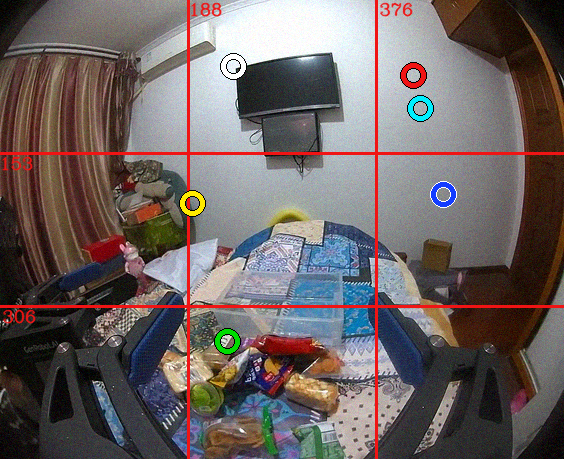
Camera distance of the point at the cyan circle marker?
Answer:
1.097 m
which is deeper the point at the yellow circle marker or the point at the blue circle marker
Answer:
The point at the yellow circle marker
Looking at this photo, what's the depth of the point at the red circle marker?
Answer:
1.014 m
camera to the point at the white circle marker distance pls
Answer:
1.362 m
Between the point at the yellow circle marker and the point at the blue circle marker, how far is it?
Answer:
2.078 m
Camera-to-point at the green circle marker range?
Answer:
0.344 m
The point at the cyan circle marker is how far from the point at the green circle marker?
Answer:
1.716 m
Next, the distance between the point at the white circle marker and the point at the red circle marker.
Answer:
1.391 m
